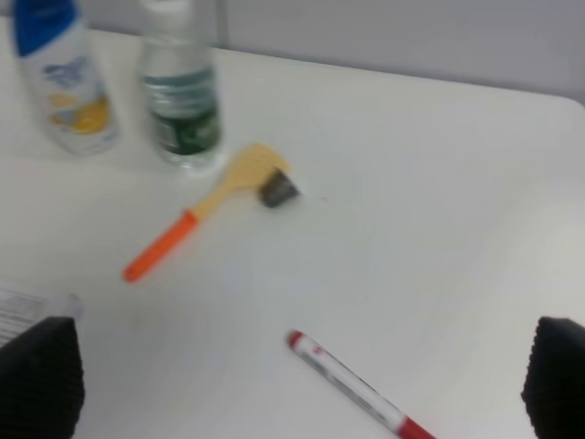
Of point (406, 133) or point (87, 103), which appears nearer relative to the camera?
point (87, 103)

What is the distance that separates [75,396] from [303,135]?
1.500 feet

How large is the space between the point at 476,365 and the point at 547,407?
362 millimetres

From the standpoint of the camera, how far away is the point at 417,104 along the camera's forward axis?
0.58 metres

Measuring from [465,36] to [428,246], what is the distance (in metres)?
0.21

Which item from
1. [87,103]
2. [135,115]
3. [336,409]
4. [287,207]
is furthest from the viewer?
[135,115]

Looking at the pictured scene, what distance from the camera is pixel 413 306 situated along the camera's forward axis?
474 millimetres

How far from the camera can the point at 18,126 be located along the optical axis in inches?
21.49

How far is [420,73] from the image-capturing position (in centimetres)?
59.5

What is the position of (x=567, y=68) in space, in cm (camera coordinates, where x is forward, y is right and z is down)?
(55.8, 27.1, -14.8)

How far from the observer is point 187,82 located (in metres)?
0.43

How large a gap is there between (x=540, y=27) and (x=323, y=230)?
0.896ft

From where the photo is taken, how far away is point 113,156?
533 mm

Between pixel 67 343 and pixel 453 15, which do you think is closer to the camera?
pixel 67 343

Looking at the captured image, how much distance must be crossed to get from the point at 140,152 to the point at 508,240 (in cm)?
34.9

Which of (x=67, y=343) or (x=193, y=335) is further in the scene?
(x=193, y=335)

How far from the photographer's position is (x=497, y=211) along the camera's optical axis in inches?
20.51

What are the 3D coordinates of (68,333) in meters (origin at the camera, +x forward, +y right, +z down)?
(0.112, -0.044, 0.022)

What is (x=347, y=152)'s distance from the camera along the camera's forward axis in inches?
21.49

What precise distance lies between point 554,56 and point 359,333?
330mm

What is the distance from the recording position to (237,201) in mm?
515

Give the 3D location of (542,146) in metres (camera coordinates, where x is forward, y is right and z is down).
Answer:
(0.558, 0.246, -0.072)

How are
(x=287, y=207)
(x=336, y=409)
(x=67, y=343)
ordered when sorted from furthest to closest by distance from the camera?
(x=287, y=207)
(x=336, y=409)
(x=67, y=343)
